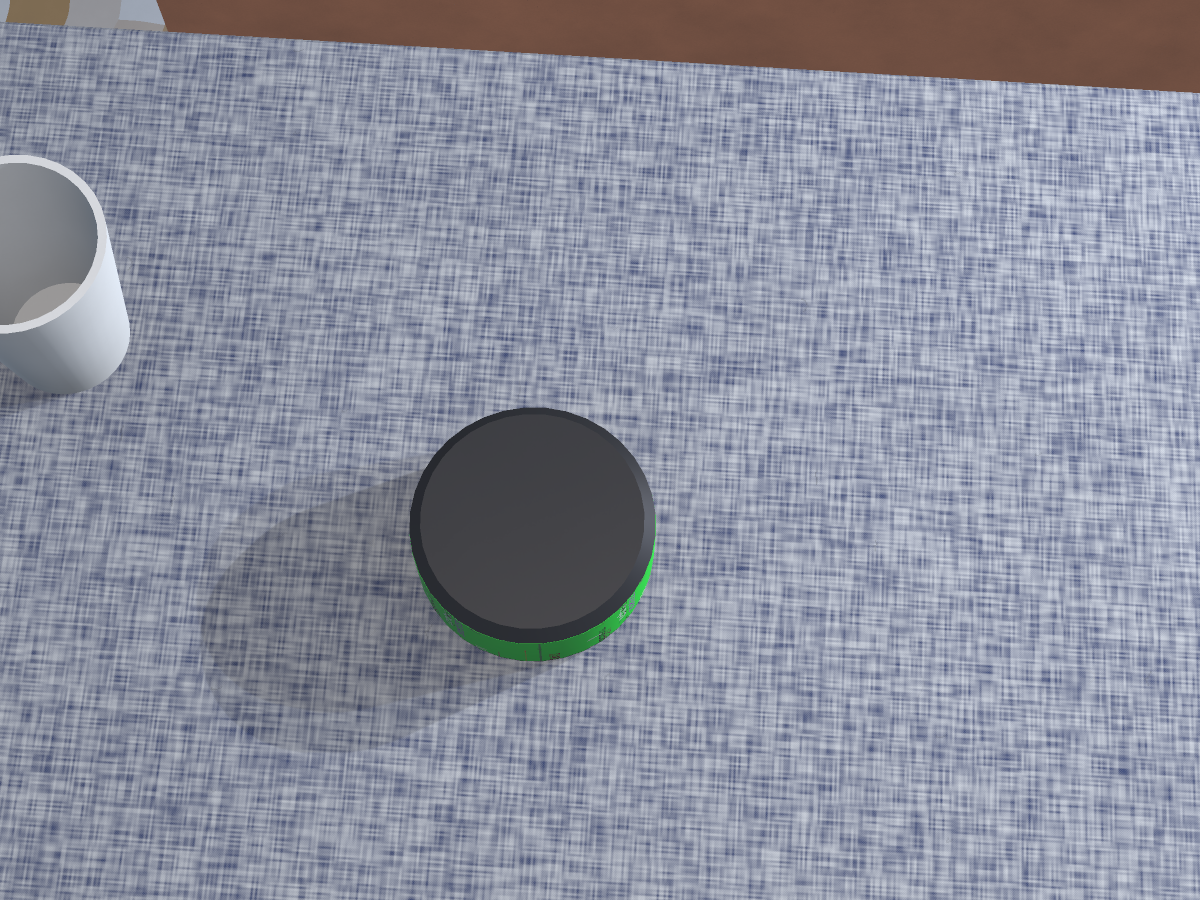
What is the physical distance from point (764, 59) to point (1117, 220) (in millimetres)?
399

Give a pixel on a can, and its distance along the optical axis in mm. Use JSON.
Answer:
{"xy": [533, 533], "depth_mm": 707}

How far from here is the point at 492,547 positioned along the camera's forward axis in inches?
27.78

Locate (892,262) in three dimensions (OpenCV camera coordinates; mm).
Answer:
(110, -71, 779)

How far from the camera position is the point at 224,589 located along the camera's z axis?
737mm

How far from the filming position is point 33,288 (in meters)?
0.77

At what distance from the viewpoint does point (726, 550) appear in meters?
0.74

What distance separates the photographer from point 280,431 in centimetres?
75.6

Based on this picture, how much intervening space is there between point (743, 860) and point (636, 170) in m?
0.26

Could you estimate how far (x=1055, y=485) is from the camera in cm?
75.0

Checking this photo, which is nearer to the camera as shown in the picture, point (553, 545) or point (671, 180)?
point (553, 545)

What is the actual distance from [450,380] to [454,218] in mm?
66

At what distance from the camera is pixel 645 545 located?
707 millimetres

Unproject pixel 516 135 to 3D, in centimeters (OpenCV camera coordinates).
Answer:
(-3.2, -12.1, 79.6)

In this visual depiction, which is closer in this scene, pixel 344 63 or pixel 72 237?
pixel 72 237

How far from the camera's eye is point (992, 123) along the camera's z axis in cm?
79.8

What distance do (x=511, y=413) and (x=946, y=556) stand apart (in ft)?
0.54
